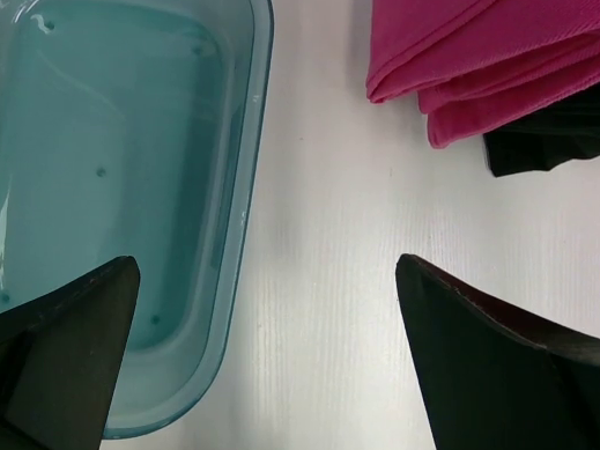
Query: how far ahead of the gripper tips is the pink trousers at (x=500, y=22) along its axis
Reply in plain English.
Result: 0.157 meters along the approach axis.
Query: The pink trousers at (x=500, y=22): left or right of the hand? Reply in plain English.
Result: My answer: right.
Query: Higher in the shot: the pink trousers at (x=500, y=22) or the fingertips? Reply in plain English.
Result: The pink trousers at (x=500, y=22) is higher in the shot.
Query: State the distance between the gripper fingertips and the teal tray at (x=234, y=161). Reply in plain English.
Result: About 0.187 meters from the teal tray at (x=234, y=161).
